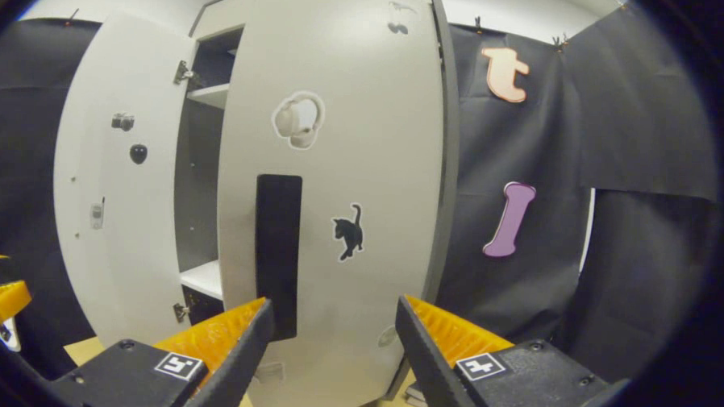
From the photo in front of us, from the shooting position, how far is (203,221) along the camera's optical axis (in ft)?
1.680

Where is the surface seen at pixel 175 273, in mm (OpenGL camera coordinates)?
(-385, -171, -418)

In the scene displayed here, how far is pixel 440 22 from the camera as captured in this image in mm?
287

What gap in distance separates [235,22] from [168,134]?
29.5 centimetres

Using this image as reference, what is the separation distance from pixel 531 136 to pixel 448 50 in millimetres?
656

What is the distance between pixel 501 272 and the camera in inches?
31.96

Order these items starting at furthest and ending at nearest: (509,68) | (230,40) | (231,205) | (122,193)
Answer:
(509,68)
(230,40)
(122,193)
(231,205)

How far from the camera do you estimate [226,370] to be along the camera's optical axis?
2.58 inches

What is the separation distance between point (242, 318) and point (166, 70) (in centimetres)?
50.7

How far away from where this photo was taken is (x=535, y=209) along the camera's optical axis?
0.764 metres

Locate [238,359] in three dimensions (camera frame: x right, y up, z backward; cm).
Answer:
(-4.7, -7.3, -7.7)

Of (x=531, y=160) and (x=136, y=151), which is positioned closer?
(x=136, y=151)

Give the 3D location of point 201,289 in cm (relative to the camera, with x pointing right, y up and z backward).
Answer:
(-31.9, -20.2, -42.1)

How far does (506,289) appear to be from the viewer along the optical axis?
2.662 feet

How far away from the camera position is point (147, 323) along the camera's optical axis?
0.322 meters

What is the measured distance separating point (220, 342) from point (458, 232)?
2.771ft

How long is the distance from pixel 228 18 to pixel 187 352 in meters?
0.608

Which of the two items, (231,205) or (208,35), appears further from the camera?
(208,35)

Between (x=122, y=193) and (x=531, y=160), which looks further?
(x=531, y=160)

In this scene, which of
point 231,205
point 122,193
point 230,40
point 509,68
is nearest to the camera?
point 231,205

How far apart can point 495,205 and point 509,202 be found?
54 millimetres

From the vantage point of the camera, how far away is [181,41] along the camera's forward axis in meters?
0.317

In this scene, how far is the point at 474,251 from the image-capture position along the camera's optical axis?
2.715 feet
